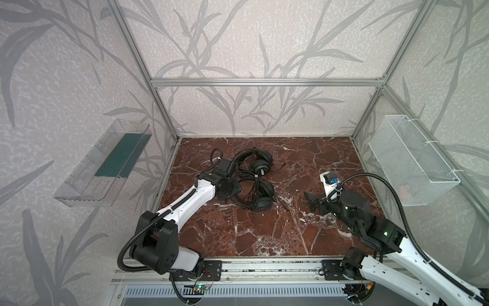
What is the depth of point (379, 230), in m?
0.486
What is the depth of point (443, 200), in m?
0.688
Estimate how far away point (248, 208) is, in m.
0.864
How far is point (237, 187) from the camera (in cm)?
78.1
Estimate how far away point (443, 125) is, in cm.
69.2
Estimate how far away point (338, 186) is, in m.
0.564
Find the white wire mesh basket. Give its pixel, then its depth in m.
(419, 172), 0.641 m
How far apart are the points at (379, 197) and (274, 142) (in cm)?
66.0
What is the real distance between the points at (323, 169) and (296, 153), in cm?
18.3
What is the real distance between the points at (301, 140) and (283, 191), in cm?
40.3
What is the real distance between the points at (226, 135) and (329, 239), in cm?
85.6
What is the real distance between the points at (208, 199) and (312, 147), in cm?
80.4
